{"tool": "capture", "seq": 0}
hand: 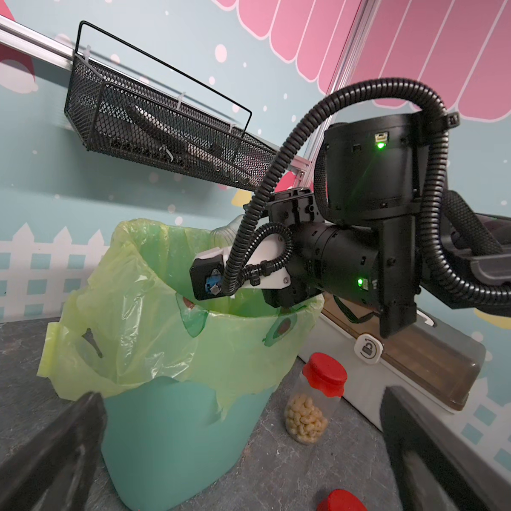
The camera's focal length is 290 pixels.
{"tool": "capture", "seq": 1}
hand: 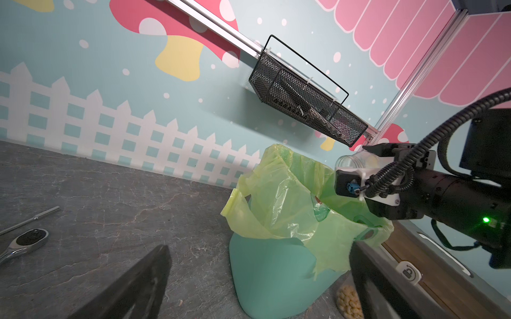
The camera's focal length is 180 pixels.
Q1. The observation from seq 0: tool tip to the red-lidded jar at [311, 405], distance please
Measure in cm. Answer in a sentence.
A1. The straight-line distance between the gripper tips and the red-lidded jar at [311, 405] is 43.2 centimetres.

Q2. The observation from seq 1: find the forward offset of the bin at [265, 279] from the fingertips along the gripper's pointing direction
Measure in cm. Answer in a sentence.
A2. In the gripper's forward direction, the gap from the tips to the bin at [265, 279] measures 11.4 centimetres.

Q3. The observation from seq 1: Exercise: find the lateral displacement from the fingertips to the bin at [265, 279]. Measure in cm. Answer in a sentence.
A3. Lining my fingers up with the bin at [265, 279] takes a sideways move of 1.2 centimetres to the right.

